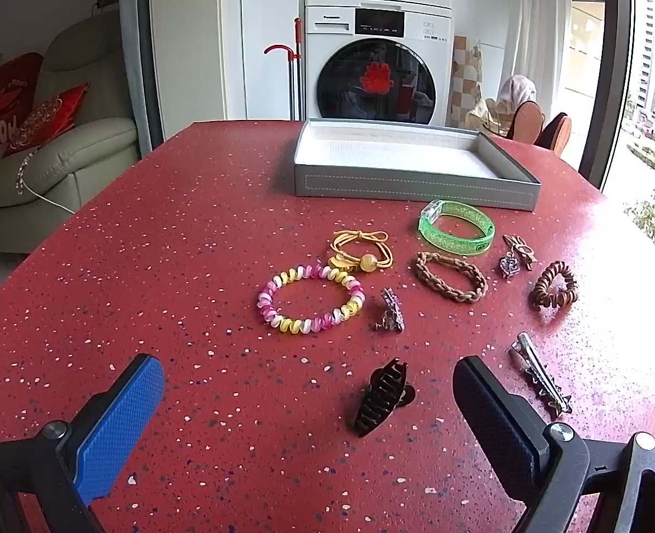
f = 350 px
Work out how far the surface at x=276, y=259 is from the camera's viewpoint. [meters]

approximately 0.276 m

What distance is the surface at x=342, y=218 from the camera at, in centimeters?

approximately 33.0 cm

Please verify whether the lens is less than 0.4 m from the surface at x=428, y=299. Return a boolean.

true

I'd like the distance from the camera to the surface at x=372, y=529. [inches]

approximately 4.7 in

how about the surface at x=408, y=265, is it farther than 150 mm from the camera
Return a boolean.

true

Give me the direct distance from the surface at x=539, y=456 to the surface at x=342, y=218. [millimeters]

approximately 286 mm

